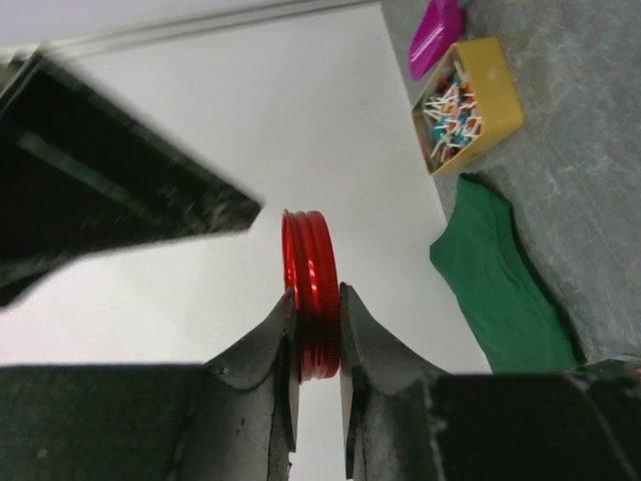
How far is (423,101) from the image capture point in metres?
0.62

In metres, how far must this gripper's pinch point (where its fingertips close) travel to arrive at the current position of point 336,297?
0.03

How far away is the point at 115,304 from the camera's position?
683mm

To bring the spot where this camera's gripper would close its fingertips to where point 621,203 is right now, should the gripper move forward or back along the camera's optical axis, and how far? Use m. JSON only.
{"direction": "forward", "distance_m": 0.193}

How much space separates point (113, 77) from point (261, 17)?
0.999 ft

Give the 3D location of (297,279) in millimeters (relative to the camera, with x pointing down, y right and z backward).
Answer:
(11, -9, -118)

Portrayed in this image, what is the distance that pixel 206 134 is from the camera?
0.73 metres

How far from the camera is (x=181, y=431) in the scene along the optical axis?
3.3 cm

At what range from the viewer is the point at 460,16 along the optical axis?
493 mm

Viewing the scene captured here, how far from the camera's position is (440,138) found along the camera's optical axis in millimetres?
624

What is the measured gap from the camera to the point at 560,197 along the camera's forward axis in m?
0.41

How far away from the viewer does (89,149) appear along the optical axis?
0.12 m

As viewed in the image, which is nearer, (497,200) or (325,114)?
(497,200)

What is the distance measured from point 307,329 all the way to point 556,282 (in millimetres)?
435

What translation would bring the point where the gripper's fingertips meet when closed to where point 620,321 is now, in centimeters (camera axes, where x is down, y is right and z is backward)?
(5.8, 28.6, -22.6)

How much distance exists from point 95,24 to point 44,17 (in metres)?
0.07

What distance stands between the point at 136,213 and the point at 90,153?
0.02 meters

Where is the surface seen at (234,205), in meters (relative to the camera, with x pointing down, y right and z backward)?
(-0.013, -0.033, -0.142)

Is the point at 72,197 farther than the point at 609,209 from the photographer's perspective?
No

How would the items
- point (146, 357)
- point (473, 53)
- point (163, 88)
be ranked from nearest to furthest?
point (473, 53) < point (146, 357) < point (163, 88)

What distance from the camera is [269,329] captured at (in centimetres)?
9.7

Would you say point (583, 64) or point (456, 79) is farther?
point (456, 79)

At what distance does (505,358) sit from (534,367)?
6.7 centimetres

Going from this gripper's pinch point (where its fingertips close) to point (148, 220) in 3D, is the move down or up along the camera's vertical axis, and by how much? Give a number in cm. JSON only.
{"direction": "up", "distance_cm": 2.6}

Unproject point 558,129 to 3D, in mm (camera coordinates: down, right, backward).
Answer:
(-113, 234, -393)

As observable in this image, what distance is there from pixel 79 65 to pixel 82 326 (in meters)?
0.49

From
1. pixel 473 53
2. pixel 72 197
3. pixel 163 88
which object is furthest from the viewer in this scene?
pixel 163 88
